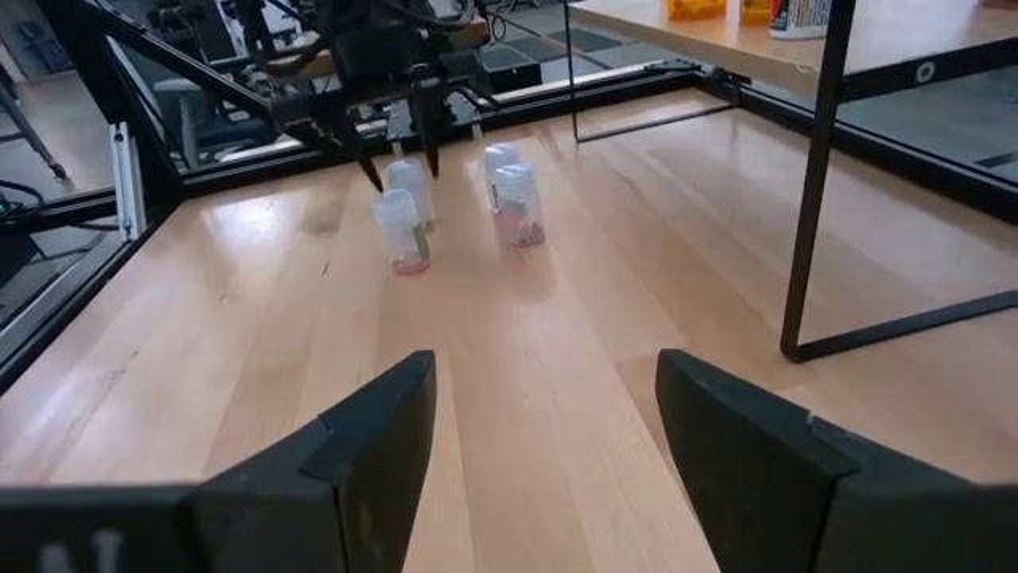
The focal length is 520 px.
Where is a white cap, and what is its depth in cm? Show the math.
Pixel: (514, 180)
Opposite edges: (497, 187), (533, 177)
Size in pixels = sqrt((533 - 497)^2 + (187 - 177)^2) = 37 px
True size: about 3.0 cm
Depth = focal length * true size / size in pixels = 520 * 3.0 / 37 = 42.2 cm
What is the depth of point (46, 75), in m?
3.720
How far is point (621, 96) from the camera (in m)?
0.714
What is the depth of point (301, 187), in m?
0.649
